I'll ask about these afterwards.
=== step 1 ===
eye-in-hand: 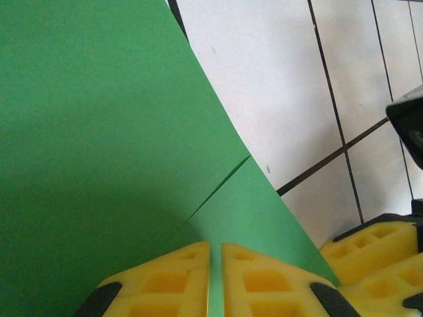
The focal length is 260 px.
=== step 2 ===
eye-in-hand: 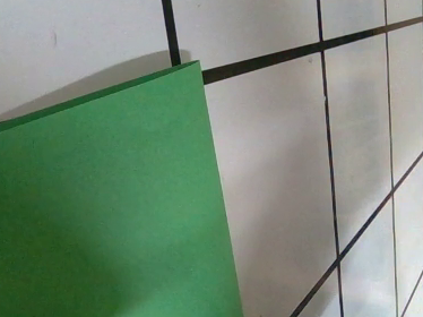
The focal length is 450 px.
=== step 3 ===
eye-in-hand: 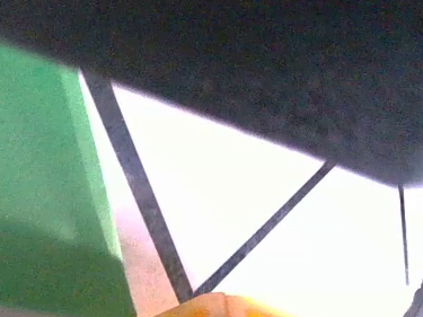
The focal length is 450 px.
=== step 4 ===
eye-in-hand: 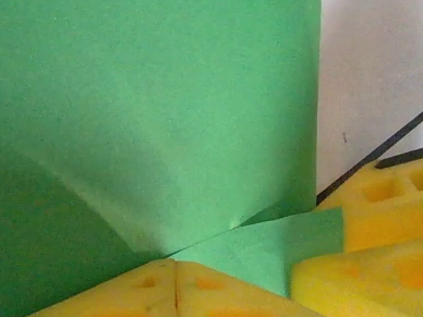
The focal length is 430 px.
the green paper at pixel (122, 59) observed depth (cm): 8
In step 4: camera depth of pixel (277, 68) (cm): 12
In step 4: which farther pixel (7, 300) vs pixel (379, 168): pixel (379, 168)
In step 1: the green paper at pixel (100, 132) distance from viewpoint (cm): 8
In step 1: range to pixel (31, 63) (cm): 7
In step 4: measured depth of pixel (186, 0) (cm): 9
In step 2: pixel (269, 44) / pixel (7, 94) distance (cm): 10
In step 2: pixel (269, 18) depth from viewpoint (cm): 16
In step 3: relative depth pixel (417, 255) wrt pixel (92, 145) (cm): 12
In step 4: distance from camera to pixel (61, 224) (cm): 8
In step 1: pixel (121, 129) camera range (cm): 8
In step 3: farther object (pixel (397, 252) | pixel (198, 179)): pixel (397, 252)
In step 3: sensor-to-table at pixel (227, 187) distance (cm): 10
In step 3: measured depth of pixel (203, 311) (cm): 8
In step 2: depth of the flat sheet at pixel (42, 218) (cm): 8
